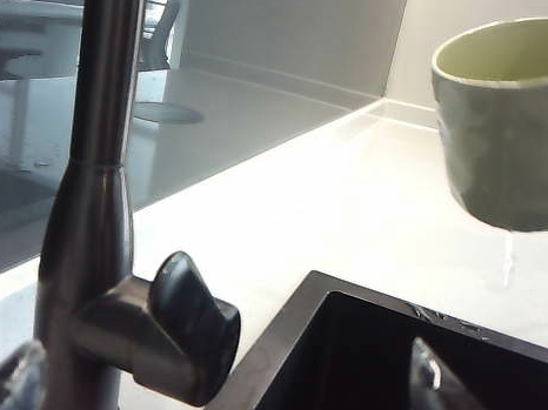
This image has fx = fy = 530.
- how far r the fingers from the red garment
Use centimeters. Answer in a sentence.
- I can't see the red garment here.
